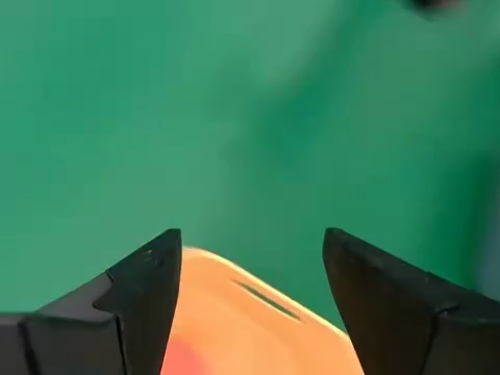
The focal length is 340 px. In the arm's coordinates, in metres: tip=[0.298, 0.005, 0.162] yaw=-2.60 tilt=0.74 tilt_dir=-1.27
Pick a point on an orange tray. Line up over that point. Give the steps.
Orange tray: pixel (245, 331)
Where the gripper would land: (188, 290)
Gap right in the image ≈ 0.044 m
Gap up in the image ≈ -0.030 m
Image right, in the arm's axes = (cos(yaw), sin(yaw)) = (cos(-2.60), sin(-2.60)) = (-0.857, -0.516)
Image up, in the arm's axes = (-sin(yaw), cos(yaw)) = (0.516, -0.857)
Move = gap right × image right + gap up × image up = 0.044 × (-0.857, -0.516) + (-0.030) × (0.516, -0.857) = (-0.053, 0.003) m
New position = tip + move = (0.298, 0.005) + (-0.053, 0.003) = (0.245, 0.008) m
Length of the move = √((-0.053)² + 0.003²) = 0.053 m
Lined up already (within 0.02 m)? 0.053 ≥ 0.02, so no
